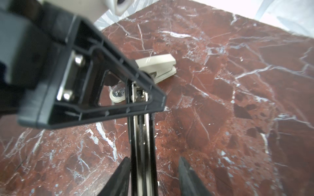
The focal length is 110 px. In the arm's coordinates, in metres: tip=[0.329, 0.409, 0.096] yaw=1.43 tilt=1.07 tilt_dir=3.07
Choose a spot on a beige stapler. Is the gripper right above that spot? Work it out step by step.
Beige stapler: pixel (158, 66)
Going straight down, the gripper lands at: (151, 162)
Offset right in the image ≈ 0.008 m
Offset up in the image ≈ 0.159 m
Image right, in the arm's axes = (cos(yaw), sin(yaw)) = (cos(1.43), sin(1.43)) = (0.140, 0.990)
Image up, in the arm's axes = (-sin(yaw), cos(yaw)) = (-0.990, 0.140)
Move = offset right × image right + offset up × image up = 0.008 × (0.140, 0.990) + 0.159 × (-0.990, 0.140) = (-0.156, 0.030) m
Goal = tip + move = (0.329, 0.409) + (-0.156, 0.030) = (0.173, 0.439) m
Distance to move = √((-0.156)² + 0.030²) = 0.159 m
Lined up (within 0.02 m)? 0.159 ≥ 0.02, so no
